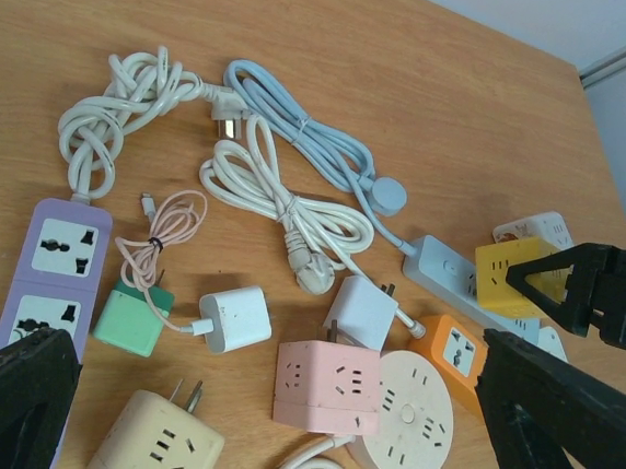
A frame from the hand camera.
Question: Hand placement for shoving the yellow cube seen at (x=498, y=296) toward the gripper: right or left side of it, from the camera's view?
[a] left
[b] right
Answer: b

Question: Imagine looking back at the camera from the far side of the scene. Would the pink cube seen at (x=327, y=382) be on your left or right compared to the purple power strip seen at (x=55, y=282)?
[a] left
[b] right
Answer: a

Question: If a hand at the photo's centre reaches for the yellow cube seen at (x=498, y=296), does it go right or left?
[a] left
[b] right
Answer: b

Question: Which would survive longer if the image were gradually cropped from the left: the green charger seen at (x=128, y=326) or the pink cube seen at (x=327, y=382)?
[a] the pink cube
[b] the green charger
Answer: a

Question: If this photo were flipped vertically, which side would the green charger seen at (x=128, y=326) be on, right or left?
[a] right
[b] left
Answer: b

